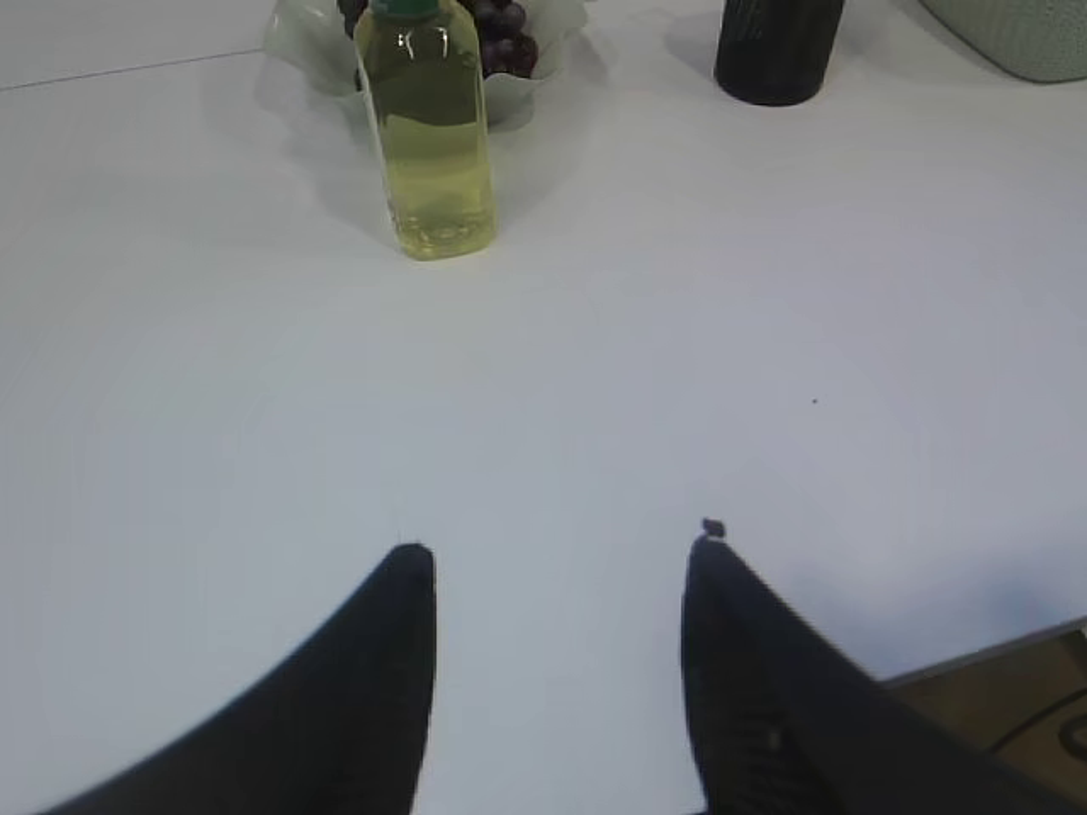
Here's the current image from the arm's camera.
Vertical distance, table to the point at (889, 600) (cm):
0.0
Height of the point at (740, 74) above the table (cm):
1.8
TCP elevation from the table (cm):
23.6
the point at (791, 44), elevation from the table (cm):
4.6
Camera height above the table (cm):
35.0
